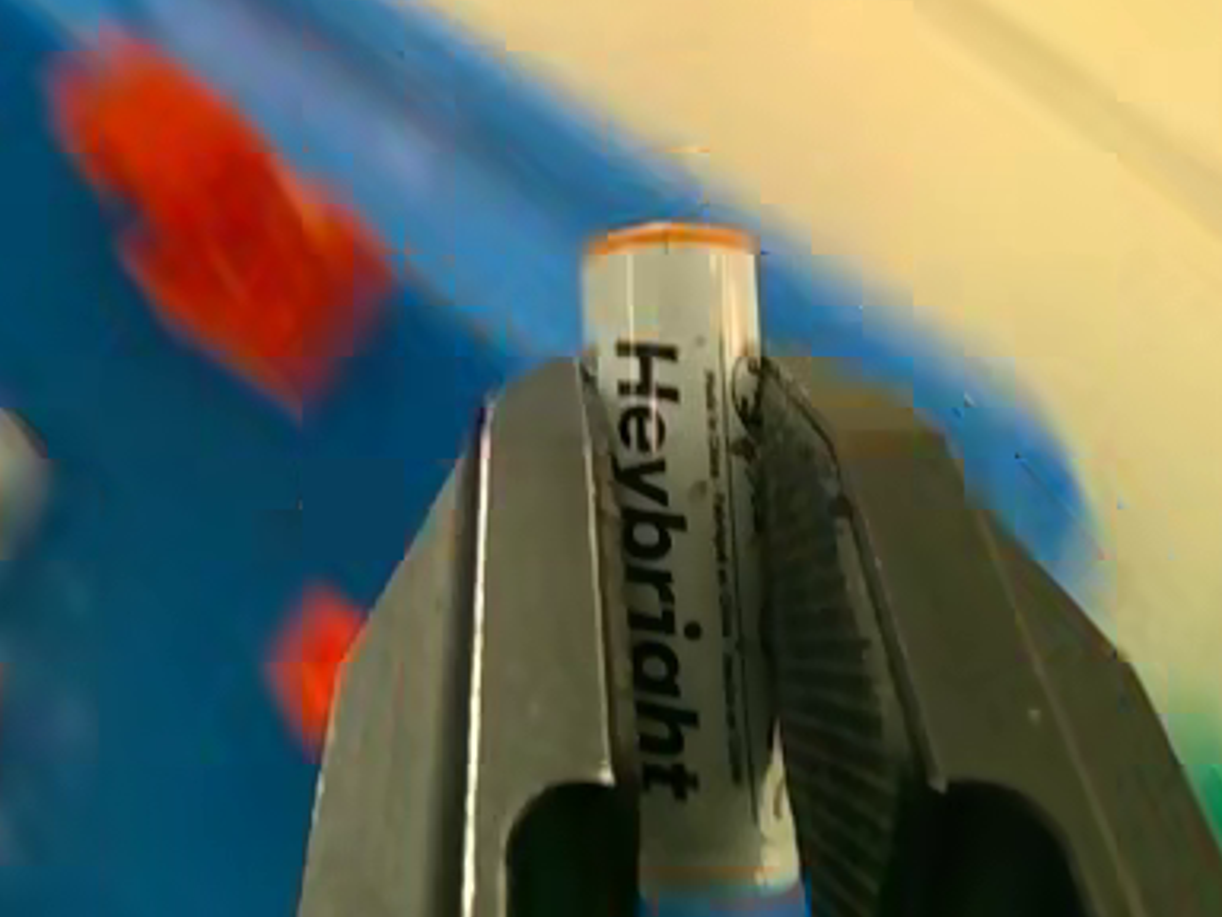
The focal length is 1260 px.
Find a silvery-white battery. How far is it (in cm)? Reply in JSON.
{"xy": [673, 291], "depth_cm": 9.4}
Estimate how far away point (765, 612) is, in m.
0.09
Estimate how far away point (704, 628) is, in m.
0.09
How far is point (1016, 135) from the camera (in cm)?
23.3
